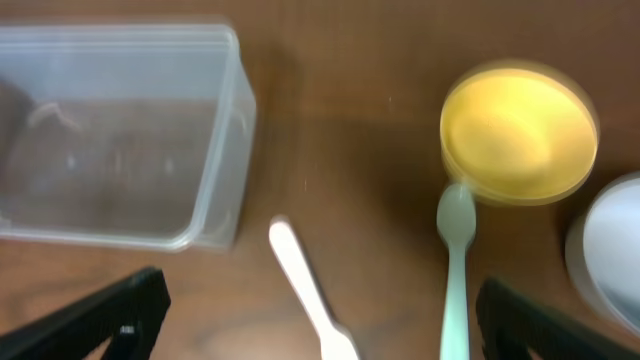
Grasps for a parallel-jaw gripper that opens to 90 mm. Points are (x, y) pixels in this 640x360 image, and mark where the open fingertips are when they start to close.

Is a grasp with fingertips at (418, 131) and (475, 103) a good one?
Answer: No

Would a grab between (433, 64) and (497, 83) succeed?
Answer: No

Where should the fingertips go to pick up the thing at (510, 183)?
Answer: [[432, 103], [469, 121]]

